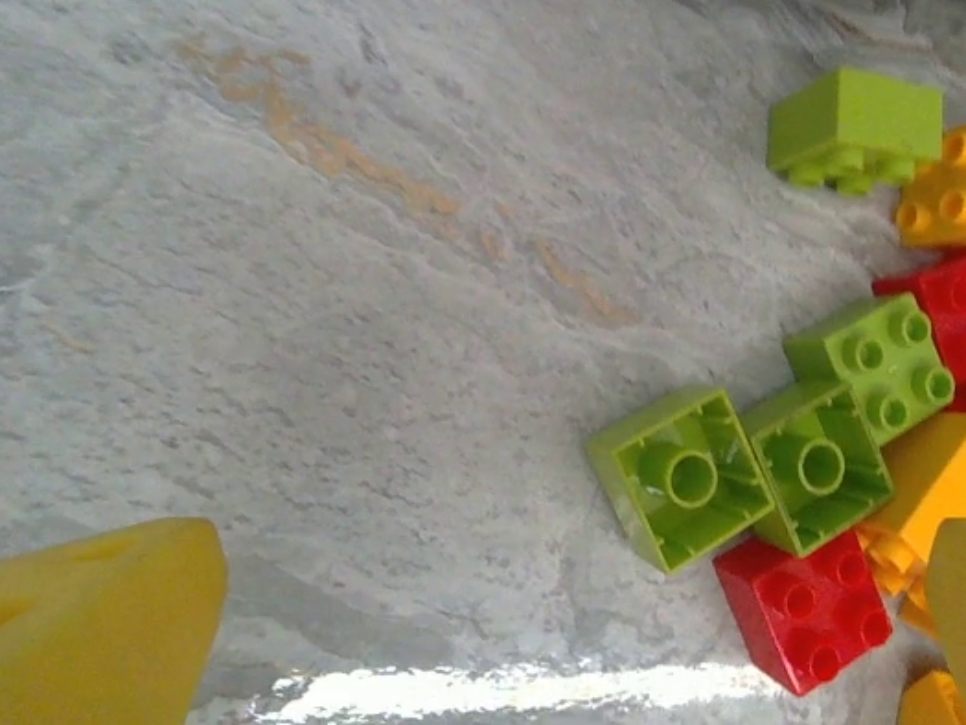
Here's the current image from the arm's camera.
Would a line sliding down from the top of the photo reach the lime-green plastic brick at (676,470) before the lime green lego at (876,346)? no
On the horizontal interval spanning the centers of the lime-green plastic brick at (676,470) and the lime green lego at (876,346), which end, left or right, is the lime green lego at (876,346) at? right
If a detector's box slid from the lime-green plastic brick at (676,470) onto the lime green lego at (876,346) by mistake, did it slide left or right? right
